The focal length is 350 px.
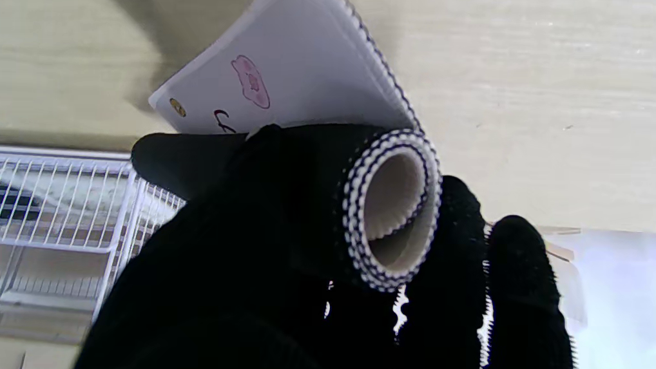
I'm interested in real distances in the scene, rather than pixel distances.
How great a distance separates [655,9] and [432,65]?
86 millimetres

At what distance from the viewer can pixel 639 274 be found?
1.788ft

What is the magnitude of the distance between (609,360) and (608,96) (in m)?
0.48

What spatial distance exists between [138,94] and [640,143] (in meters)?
0.34

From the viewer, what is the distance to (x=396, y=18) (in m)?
0.16

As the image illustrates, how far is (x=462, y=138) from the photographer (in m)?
0.26

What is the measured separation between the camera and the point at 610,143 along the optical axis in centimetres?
24.8

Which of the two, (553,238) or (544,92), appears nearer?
(544,92)

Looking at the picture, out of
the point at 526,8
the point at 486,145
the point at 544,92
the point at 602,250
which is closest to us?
the point at 526,8

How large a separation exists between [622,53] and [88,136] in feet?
1.26

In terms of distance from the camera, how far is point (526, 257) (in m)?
0.12

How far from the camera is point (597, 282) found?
54.2 cm

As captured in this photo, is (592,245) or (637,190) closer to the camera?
(637,190)

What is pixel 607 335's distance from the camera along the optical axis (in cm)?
51.1

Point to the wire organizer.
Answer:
[17,213]

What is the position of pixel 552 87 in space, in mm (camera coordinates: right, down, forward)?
(120, -52, 195)

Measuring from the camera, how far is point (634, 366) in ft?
1.62

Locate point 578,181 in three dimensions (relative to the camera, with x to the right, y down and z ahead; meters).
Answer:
(0.217, -0.003, 0.318)
